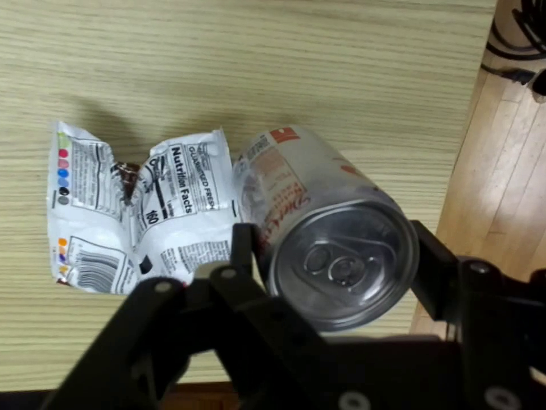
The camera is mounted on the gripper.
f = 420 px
Of the white packet at pixel (150, 233) and the surface at (480, 268), the camera is closer to the surface at (480, 268).
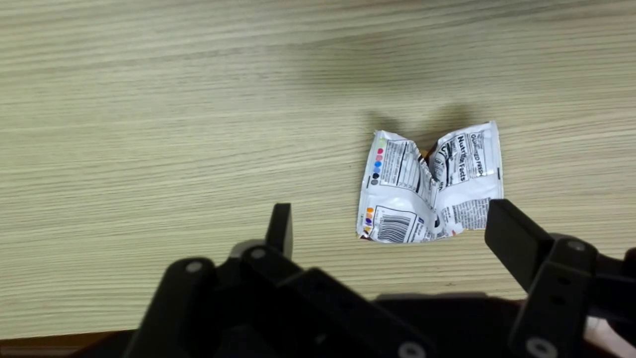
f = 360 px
Of the snack packet at pixel (430, 199) and the surface at (258, 229), the camera is closer to the snack packet at pixel (430, 199).
